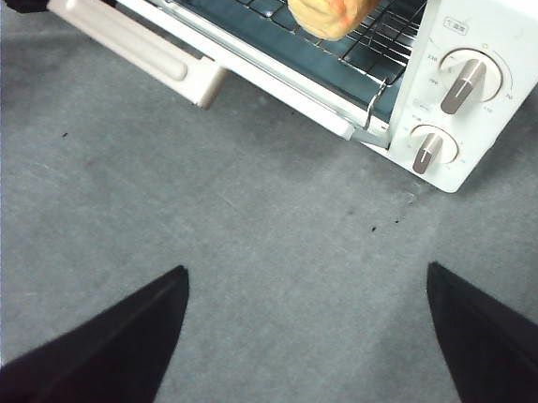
The oven at 424,84 lies ahead of the gripper tips, along the gripper axis, by 17.2 centimetres.
The left-right offset of the oven at 424,84 with respect to the end effector is 7.5 centimetres to the right.
Viewed through the wrist-mounted camera, the oven at 424,84 is displaced vertically from the gripper's boresight by 2.9 centimetres up.
